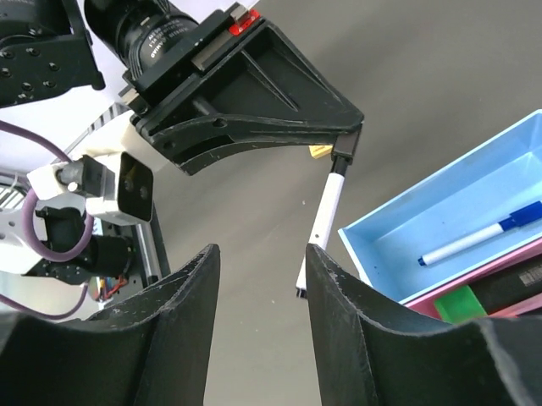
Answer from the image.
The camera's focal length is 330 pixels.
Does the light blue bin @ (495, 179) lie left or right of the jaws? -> Looks like right.
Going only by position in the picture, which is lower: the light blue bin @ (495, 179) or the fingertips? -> The fingertips are lower in the picture.
